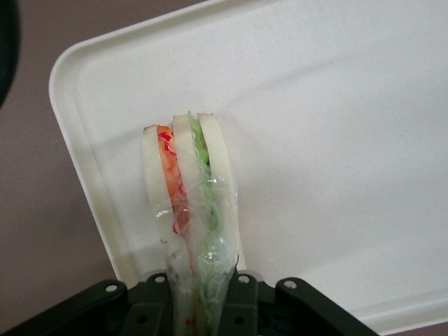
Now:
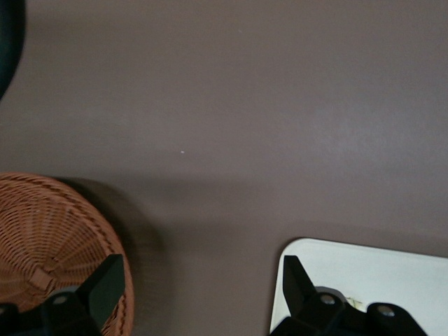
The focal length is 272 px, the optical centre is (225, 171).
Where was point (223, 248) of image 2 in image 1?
out of view
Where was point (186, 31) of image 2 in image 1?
out of view
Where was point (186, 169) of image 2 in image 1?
out of view
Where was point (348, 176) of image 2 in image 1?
out of view
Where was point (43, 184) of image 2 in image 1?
out of view
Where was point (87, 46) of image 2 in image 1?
out of view
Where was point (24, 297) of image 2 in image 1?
out of view
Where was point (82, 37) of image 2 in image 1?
out of view
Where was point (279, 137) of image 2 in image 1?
out of view
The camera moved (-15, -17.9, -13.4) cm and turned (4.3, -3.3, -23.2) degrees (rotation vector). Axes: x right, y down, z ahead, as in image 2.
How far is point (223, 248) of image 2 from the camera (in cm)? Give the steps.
Match in image 1: out of view, so can't triangulate
Depth ≈ 34.9 cm
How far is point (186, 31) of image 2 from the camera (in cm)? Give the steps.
Match in image 1: out of view, so can't triangulate
Depth ≈ 34.1 cm
